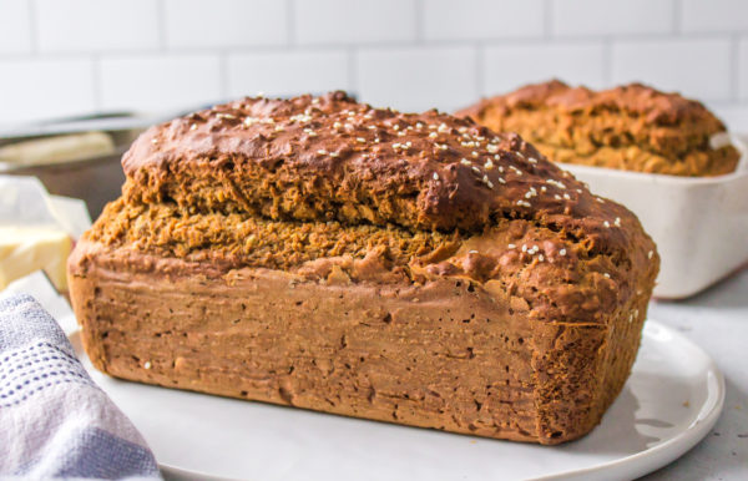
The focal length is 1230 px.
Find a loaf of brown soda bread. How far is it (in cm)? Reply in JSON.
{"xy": [363, 272], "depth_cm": 47.1}
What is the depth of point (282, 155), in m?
0.48
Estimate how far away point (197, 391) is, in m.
0.51
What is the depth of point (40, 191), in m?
0.66
